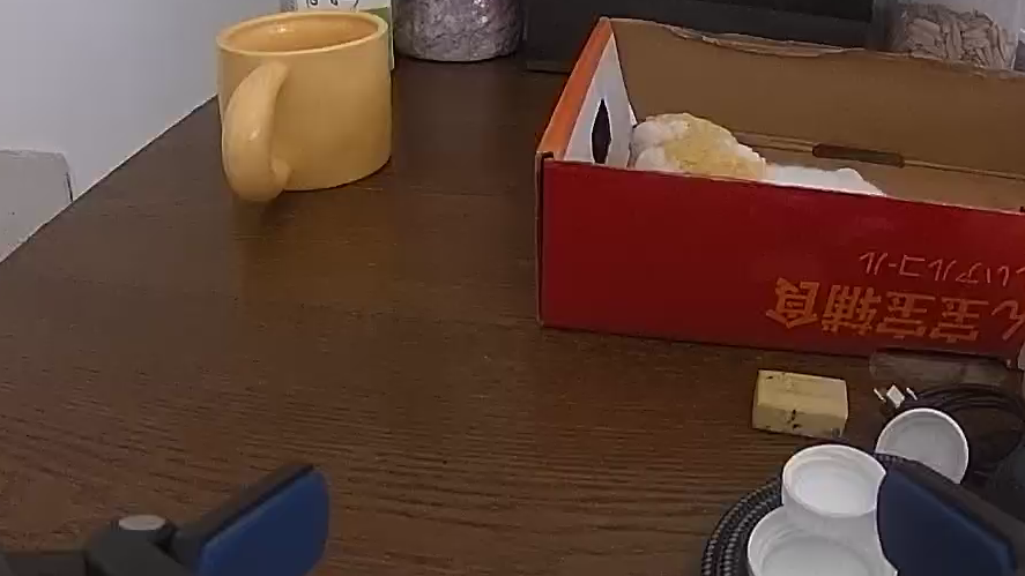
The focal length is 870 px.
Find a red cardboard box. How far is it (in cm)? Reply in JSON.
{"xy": [899, 284], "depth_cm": 30.4}
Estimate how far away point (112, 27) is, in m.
0.760
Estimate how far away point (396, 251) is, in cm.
38.0
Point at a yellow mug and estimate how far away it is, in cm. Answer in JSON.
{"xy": [304, 117], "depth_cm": 40.8}
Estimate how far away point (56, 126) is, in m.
0.815
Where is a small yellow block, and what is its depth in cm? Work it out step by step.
Pixel: (801, 399)
Opposite edges: (752, 400), (848, 410)
Size in pixels = √((848 − 752)² + (410 − 400)²) = 97 px
Real size ≈ 3.3 cm
Distance from the camera = focal length × real size / size in pixels = 870 × 3.3 / 97 = 29.6 cm
